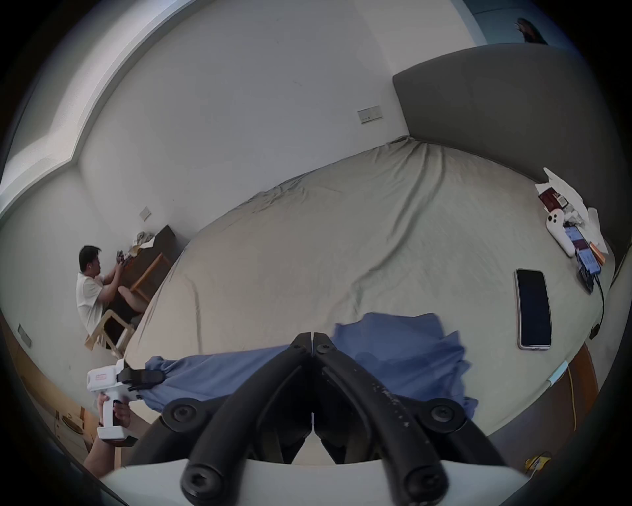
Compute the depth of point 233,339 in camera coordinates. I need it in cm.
Somewhere near 39.8 cm.
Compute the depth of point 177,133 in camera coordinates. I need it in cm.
Somewhere near 99.5 cm.
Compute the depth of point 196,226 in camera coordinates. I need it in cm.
Somewhere near 150.5 cm.
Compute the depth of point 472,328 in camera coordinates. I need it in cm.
Somewhere near 21.2 cm.
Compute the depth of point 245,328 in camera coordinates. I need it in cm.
Somewhere near 41.1 cm.
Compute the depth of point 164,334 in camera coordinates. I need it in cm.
Somewhere near 53.1 cm.
